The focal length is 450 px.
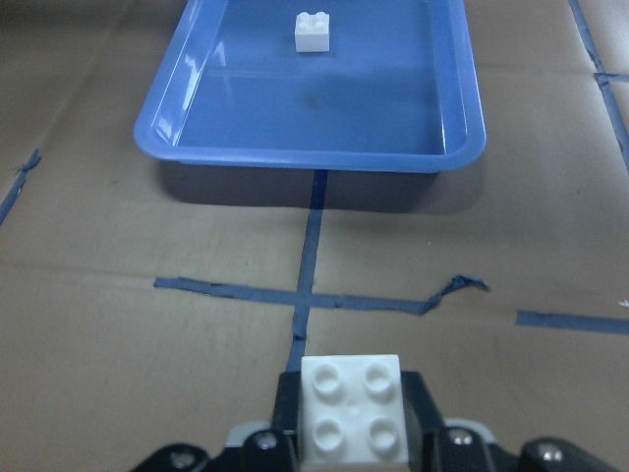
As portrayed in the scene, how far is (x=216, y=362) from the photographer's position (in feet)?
0.907

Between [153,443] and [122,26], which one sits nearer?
[153,443]

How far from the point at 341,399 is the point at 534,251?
0.227m

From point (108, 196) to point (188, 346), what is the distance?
0.482 feet

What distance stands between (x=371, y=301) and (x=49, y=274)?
223 mm

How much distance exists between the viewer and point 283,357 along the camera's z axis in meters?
0.277

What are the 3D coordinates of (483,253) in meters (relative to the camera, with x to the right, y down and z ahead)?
(0.112, 0.014, 0.313)

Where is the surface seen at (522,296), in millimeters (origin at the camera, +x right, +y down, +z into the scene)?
(131, 41, 293)

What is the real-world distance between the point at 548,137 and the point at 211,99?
0.293 metres

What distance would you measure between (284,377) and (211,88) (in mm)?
342

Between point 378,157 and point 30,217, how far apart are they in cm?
26.6

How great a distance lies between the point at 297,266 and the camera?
0.312 meters

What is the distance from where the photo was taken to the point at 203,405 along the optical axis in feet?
0.860

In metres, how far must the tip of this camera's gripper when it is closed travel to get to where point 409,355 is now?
0.123

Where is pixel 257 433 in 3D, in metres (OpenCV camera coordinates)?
(-0.015, 0.049, 0.111)

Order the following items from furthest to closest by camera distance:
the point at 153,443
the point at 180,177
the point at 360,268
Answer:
the point at 180,177
the point at 360,268
the point at 153,443

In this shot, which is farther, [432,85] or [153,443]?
[432,85]

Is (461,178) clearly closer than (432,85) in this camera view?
Yes

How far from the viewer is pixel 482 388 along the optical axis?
262 millimetres

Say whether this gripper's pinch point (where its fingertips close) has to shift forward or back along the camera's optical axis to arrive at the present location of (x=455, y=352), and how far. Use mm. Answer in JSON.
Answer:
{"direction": "forward", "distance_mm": 115}

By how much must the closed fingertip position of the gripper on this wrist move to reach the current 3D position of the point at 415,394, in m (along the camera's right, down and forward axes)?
(0.017, -0.013, -0.026)

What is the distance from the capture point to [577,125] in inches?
15.00

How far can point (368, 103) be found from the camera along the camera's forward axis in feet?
1.320

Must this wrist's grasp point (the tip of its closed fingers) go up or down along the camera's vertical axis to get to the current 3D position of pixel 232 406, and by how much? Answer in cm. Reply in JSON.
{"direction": "down", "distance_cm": 4.0}

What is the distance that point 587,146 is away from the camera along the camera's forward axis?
36.7 centimetres

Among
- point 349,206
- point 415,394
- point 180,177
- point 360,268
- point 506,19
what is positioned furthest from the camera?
point 506,19

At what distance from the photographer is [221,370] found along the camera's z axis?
0.897 ft
